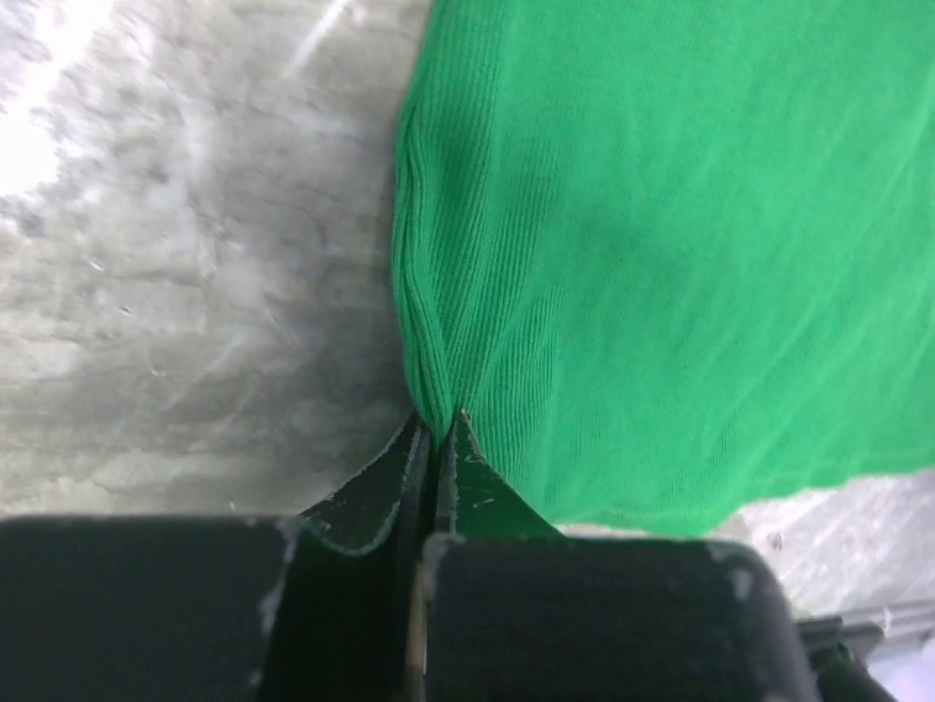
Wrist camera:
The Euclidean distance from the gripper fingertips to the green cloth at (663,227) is 9.1 cm.
